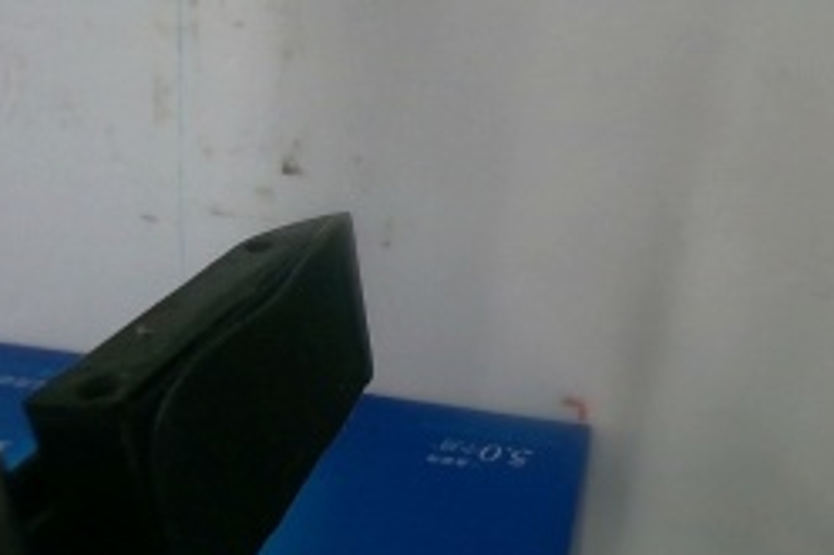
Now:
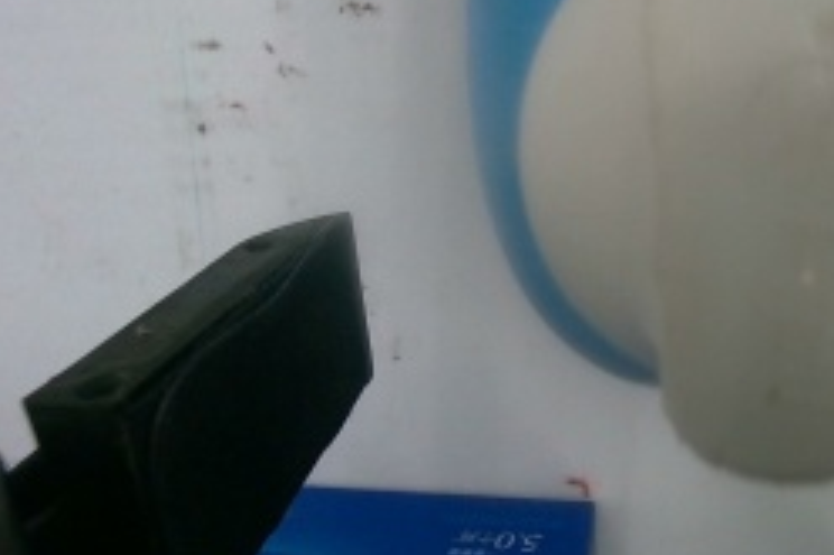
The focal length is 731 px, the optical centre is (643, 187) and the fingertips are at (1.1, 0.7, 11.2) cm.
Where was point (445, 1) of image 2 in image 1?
out of view
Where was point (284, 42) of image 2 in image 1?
out of view
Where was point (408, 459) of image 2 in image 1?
[389, 360]
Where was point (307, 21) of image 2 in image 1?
out of view
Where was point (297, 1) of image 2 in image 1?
out of view
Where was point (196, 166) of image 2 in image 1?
[182, 5]
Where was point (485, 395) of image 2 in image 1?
[482, 295]
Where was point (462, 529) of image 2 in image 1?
[444, 437]
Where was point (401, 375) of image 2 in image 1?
[391, 263]
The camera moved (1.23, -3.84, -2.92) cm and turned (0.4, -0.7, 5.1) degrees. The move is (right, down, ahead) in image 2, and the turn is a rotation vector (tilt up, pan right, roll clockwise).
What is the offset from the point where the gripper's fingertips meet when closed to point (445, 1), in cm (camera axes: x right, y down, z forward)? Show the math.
In image 1: out of view, so can't triangulate
Depth ≈ 26.6 cm
Right of the camera = (x - centre x) × depth / focal length = (445 - 643) × 26.6 / 731 = -7.2 cm
Down from the camera = (y - centre y) × depth / focal length = (1 - 187) × 26.6 / 731 = -6.8 cm
Offset = (right, down, depth) - fingertips = (-7.2, -6.8, 26.6) - (1.1, 0.7, 11.2) = (-8.3, -7.5, 15.4) cm
Would the fingertips close on that exact spot? no
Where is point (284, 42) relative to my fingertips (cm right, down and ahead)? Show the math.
In image 1: out of view, so can't triangulate
Depth ≈ 26.9 cm
Right of the camera = (x - centre x) × depth / focal length = (284 - 643) × 26.9 / 731 = -13.2 cm
Down from the camera = (y - centre y) × depth / focal length = (42 - 187) × 26.9 / 731 = -5.3 cm
Offset = (right, down, depth) - fingertips = (-13.2, -5.3, 26.9) - (1.1, 0.7, 11.2) = (-14.3, -6.0, 15.7) cm
Would the fingertips close on that exact spot? no
